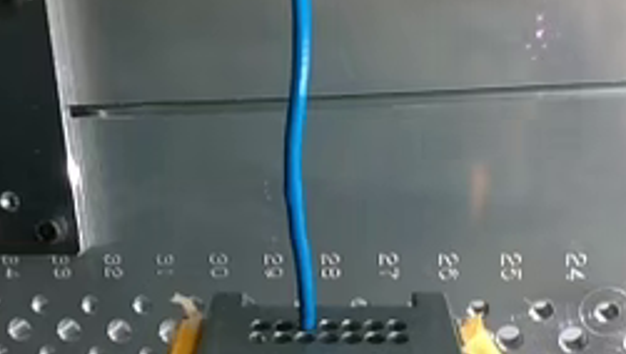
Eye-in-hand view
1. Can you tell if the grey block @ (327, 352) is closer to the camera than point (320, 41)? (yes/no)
yes
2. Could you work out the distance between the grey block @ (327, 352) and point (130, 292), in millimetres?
approx. 175 mm
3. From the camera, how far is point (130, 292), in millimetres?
approx. 270 mm
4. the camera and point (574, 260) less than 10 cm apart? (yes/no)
no
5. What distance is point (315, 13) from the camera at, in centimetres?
approx. 24 cm
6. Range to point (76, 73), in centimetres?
approx. 26 cm
